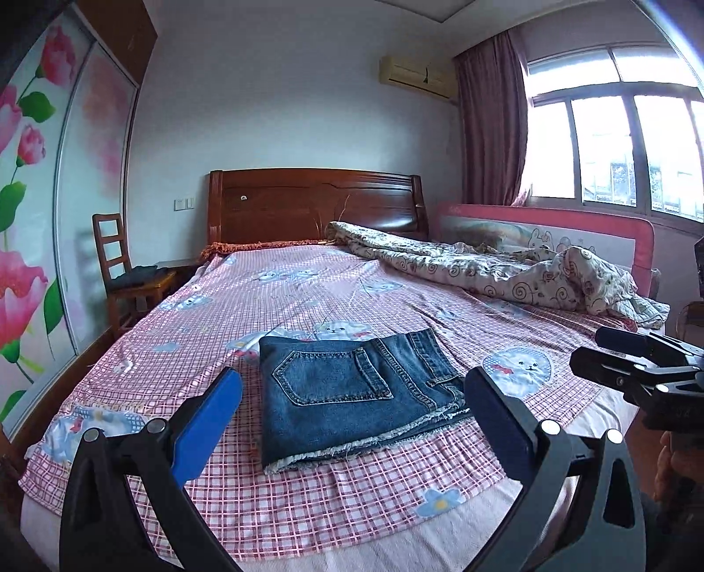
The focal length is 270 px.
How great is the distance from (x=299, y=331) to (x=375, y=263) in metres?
0.749

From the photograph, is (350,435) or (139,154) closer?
(350,435)

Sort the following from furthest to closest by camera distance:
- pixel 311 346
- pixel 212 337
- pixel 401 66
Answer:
1. pixel 401 66
2. pixel 212 337
3. pixel 311 346

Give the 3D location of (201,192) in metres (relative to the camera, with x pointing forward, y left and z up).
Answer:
(1.722, 1.142, 0.786)

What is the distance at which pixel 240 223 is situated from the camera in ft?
5.856

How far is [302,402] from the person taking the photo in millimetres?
286

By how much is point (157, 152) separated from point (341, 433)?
233.8 cm

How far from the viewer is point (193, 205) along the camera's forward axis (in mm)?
1722

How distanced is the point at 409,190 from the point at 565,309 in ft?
6.229

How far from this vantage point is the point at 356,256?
1440 mm

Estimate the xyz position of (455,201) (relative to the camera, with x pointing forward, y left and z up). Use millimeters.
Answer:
(2510, -1048, 967)

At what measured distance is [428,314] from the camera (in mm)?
664

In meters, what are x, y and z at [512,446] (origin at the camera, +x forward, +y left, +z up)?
(0.064, -0.050, -0.047)

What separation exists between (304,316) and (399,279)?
530 millimetres

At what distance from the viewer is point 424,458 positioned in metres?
0.240

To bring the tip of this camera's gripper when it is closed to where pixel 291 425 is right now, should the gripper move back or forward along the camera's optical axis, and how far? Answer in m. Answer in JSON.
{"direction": "forward", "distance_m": 0.117}

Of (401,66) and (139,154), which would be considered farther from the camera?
(401,66)

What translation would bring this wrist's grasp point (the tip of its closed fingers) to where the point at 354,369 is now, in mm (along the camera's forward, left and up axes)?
(231, -4, -66)

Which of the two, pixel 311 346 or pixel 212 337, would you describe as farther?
pixel 212 337

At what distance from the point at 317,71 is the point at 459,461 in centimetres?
263.4

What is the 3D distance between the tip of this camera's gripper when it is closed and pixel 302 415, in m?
0.170

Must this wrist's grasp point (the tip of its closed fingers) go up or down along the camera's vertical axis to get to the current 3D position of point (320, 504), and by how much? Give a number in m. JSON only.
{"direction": "down", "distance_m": 0.148}

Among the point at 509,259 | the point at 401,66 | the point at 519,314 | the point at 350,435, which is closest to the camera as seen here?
the point at 350,435

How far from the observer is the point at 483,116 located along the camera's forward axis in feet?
6.564

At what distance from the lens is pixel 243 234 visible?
1.795 metres

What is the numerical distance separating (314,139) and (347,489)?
2260 mm

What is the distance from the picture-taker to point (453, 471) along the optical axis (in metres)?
0.218
